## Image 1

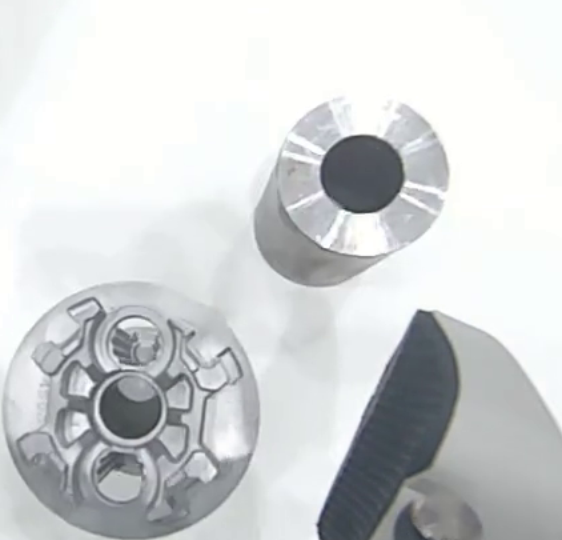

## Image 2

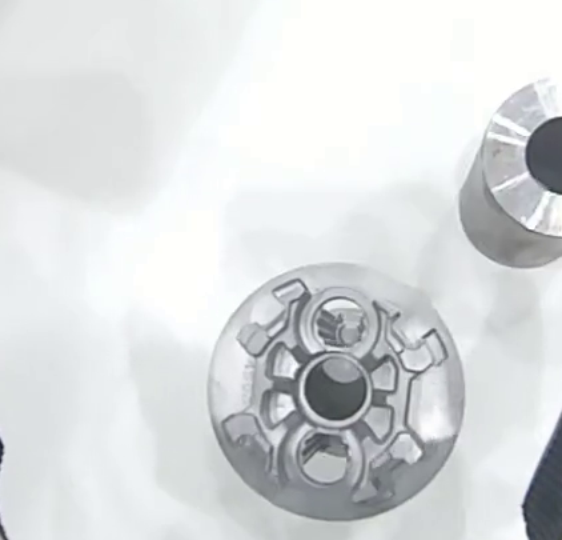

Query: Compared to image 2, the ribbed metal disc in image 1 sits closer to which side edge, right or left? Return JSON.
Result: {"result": "left"}
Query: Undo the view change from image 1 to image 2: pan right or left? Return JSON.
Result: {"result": "right"}
